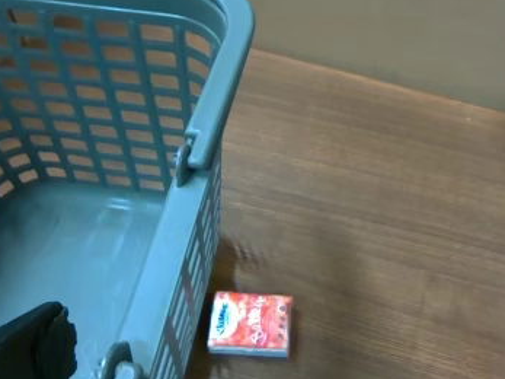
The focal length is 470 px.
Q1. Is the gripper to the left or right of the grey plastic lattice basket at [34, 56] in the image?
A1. right

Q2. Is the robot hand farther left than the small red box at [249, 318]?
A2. no

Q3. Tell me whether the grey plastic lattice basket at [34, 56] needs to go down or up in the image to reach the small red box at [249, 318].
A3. down

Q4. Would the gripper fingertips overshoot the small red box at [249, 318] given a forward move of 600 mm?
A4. yes

